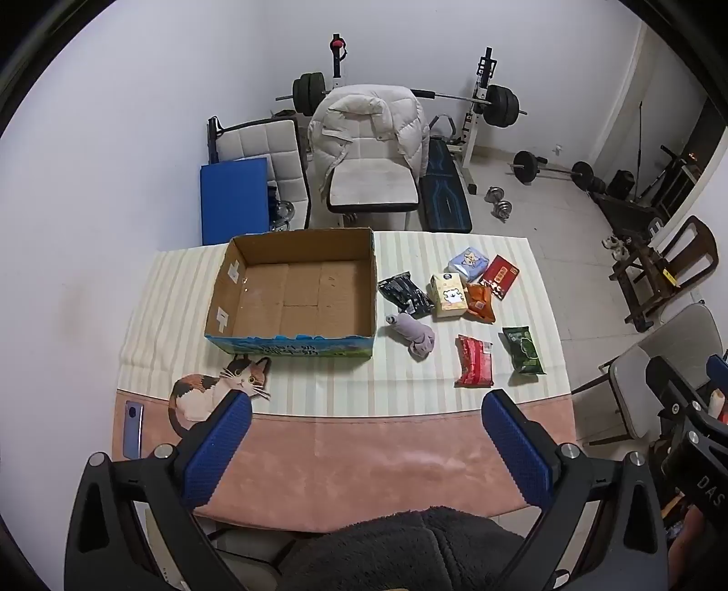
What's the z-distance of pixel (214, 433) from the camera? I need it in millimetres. Estimated at 85 mm.
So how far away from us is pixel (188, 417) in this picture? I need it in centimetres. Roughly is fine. I'd estimate 51 cm.
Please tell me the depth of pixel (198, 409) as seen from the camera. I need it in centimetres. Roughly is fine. 52 cm or so.
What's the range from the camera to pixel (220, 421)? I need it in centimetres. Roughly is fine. Maybe 9 cm.
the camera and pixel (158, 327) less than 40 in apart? Yes.
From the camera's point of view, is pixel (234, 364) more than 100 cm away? No.
